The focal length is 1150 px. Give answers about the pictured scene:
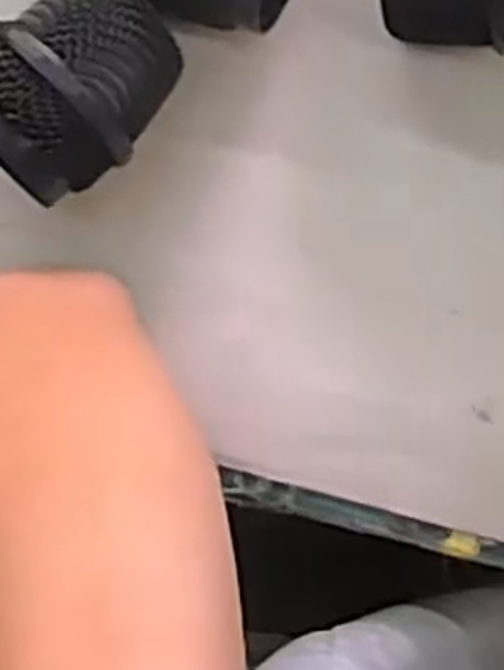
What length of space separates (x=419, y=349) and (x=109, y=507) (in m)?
0.170

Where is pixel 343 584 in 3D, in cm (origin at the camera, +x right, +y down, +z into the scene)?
(4.1, 11.3, 51.7)

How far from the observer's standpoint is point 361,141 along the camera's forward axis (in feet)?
1.149

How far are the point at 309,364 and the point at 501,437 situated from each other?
0.065 meters

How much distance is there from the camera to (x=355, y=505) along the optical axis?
369mm

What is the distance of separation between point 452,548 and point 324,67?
6.19 inches

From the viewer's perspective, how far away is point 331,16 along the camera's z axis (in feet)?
1.120

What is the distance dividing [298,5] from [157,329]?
0.107m

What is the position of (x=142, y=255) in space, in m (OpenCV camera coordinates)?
(-0.034, -0.024, 0.359)

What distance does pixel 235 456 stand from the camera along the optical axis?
36.7cm

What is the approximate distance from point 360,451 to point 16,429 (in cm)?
15.3

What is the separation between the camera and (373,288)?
358 mm

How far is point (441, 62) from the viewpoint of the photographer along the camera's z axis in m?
0.343

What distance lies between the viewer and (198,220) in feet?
1.170

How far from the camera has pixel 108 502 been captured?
21.3cm

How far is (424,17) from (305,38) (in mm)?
41

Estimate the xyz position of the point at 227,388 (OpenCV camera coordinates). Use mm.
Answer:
(-8, 17, 364)

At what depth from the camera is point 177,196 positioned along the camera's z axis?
0.356 metres
